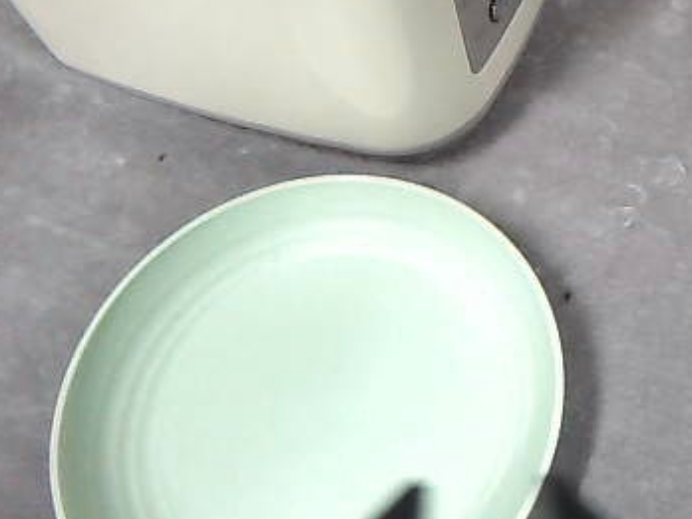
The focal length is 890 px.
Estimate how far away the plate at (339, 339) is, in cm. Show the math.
Physical span: about 19.8 cm
Opposite edges: (50, 454), (562, 369)
Span in pixels = sqrt((562 - 50)^2 + (454 - 369)^2) = 519 px
Distance = focal length * physical span / span in pixels = 890 * 19.8 / 519 = 34.0 cm
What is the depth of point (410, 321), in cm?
37.4
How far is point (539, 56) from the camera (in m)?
0.439
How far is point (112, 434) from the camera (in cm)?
36.1
